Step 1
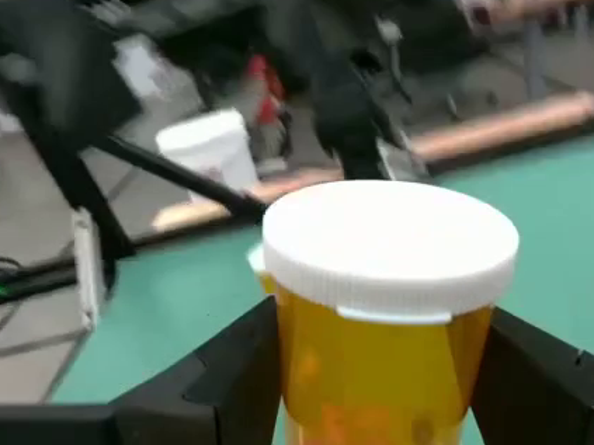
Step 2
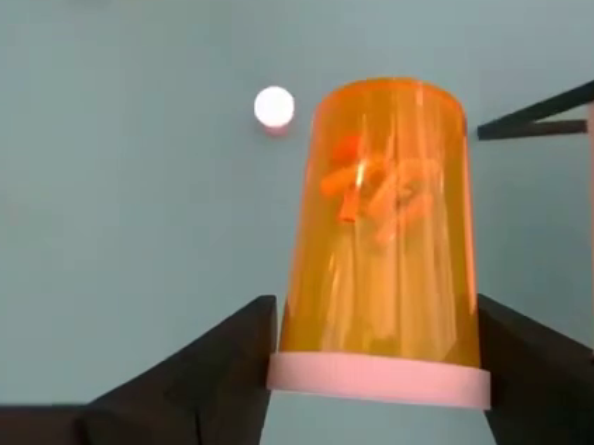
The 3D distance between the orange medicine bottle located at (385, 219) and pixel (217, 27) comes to 0.32 metres.
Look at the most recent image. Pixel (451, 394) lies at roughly 0.08 metres from the camera.
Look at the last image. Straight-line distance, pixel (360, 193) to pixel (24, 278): 0.36 metres.
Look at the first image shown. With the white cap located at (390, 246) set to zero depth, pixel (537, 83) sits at 2.43 metres.
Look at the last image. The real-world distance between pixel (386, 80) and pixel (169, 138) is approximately 0.29 metres.
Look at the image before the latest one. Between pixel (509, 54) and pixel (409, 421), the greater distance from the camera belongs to pixel (509, 54).
